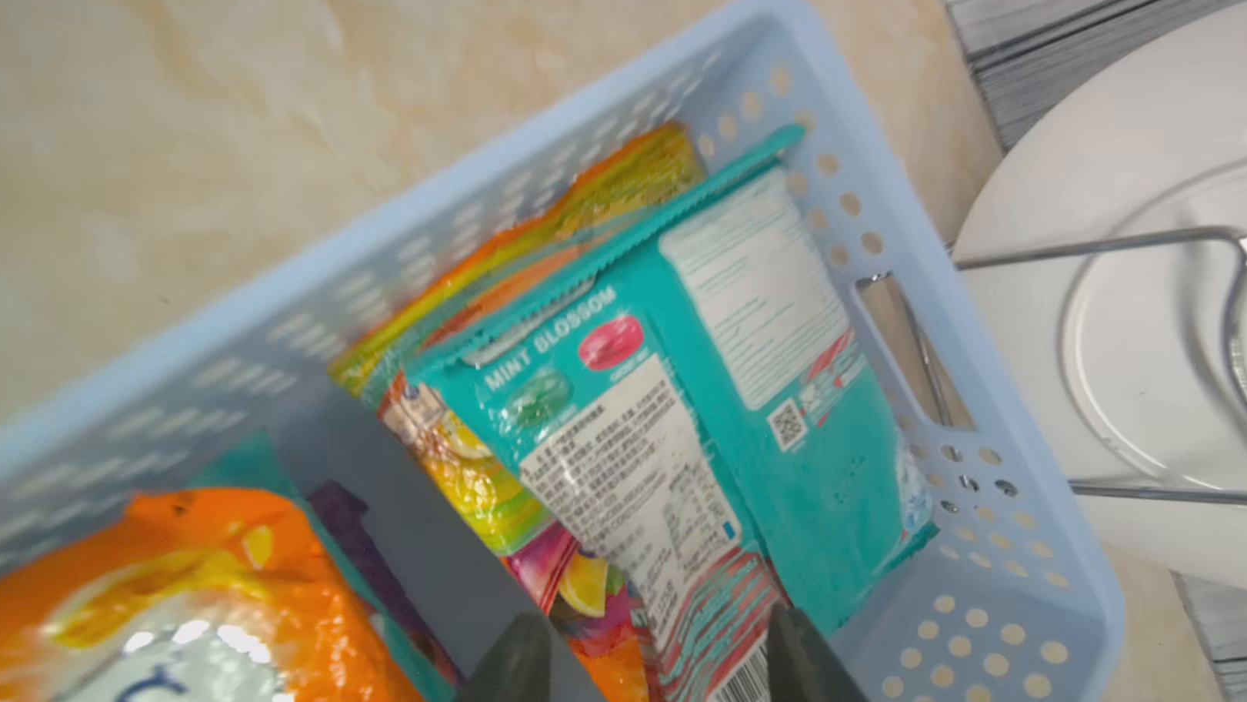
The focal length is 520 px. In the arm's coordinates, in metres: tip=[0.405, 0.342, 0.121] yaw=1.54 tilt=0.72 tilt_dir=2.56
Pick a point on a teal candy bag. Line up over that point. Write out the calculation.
Teal candy bag: at (733, 393)
Going straight down, the gripper lands at: (595, 557)
Error right in the image ≈ 0.041 m
Error up in the image ≈ 0.039 m
Image right, in the arm's axes = (cos(yaw), sin(yaw)) = (cos(1.54), sin(1.54)) = (0.031, 1.000)
Image up, in the arm's axes = (-sin(yaw), cos(yaw)) = (-1.000, 0.031)
Move = error right · image right + error up · image up = 0.041 · (0.031, 1.000) + 0.039 · (-1.000, 0.031) = (-0.038, 0.042) m
Target = tip + move = (0.405, 0.342) + (-0.038, 0.042) = (0.367, 0.384) m
Length of the move = √((-0.038)² + 0.042²) = 0.057 m
Lined up before the move (within 0.02 m)? 0.057 ≥ 0.02, so no
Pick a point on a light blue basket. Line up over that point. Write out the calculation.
Light blue basket: at (492, 178)
Going straight down, the gripper lands at: (595, 557)
Error right in the image ≈ -0.032 m
Error up in the image ≈ 0.080 m
Image right, in the arm's axes = (cos(yaw), sin(yaw)) = (cos(1.54), sin(1.54)) = (0.031, 1.000)
Image up, in the arm's axes = (-sin(yaw), cos(yaw)) = (-1.000, 0.031)
Move = error right · image right + error up · image up = -0.032 · (0.031, 1.000) + 0.080 · (-1.000, 0.031) = (-0.081, -0.030) m
Target = tip + move = (0.405, 0.342) + (-0.081, -0.030) = (0.324, 0.312) m
Length of the move = √((-0.081)² + (-0.030)²) = 0.086 m
Lined up before the move (within 0.02 m)? 0.086 ≥ 0.02, so no
